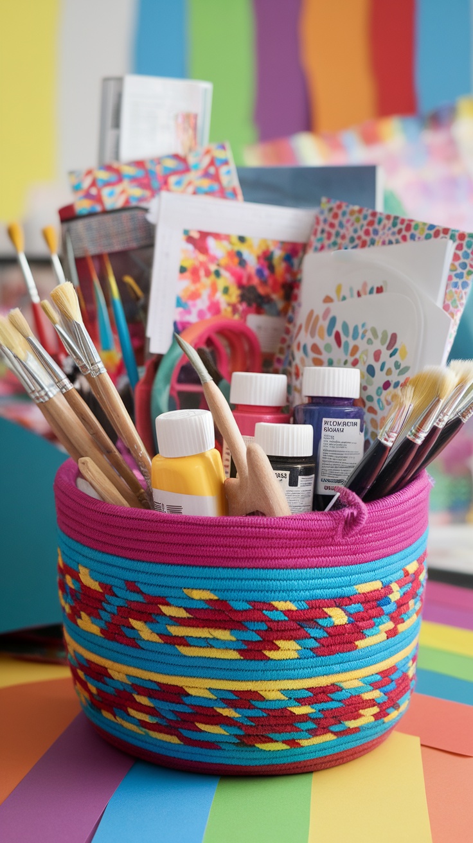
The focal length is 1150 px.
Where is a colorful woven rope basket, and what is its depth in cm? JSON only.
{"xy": [242, 630], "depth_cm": 55.6}
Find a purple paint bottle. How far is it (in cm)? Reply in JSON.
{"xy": [331, 425], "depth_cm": 63.1}
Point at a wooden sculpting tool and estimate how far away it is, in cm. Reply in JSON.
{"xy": [245, 459], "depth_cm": 57.9}
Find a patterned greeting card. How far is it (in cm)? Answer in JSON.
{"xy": [157, 178], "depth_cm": 80.8}
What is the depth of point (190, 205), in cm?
77.3
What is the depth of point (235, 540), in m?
0.551
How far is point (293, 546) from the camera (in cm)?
55.4
